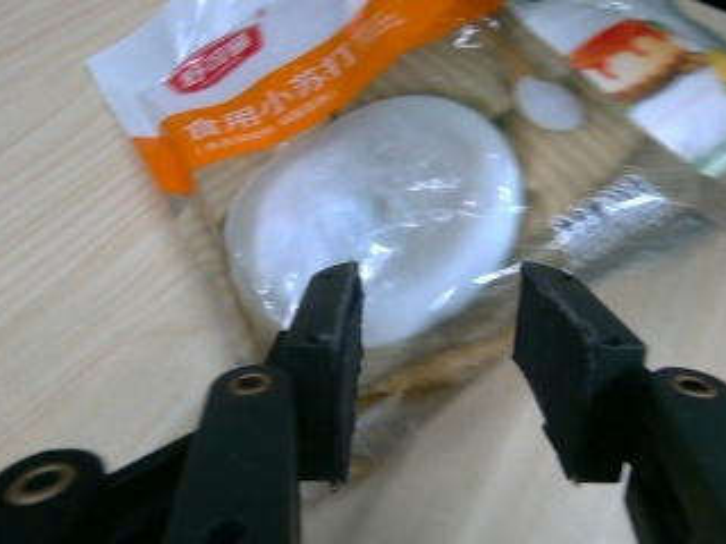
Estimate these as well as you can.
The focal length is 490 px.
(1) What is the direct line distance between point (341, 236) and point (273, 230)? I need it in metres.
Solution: The direct distance between point (341, 236) and point (273, 230) works out to 0.022 m.
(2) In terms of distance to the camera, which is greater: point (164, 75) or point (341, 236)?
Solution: Of point (164, 75) and point (341, 236), the one sitting further away is point (164, 75).
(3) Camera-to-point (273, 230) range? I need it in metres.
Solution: Point (273, 230) appears at a camera distance of 0.152 m.
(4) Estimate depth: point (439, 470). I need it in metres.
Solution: Point (439, 470) sits 0.140 m from the camera.
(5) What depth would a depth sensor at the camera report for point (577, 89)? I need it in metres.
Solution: Point (577, 89) sits 0.159 m from the camera.
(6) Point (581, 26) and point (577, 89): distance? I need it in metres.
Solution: The vector from point (581, 26) to point (577, 89) has a length of 0.035 m.
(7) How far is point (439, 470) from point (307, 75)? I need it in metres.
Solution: The direct distance between point (439, 470) and point (307, 75) works out to 0.151 m.
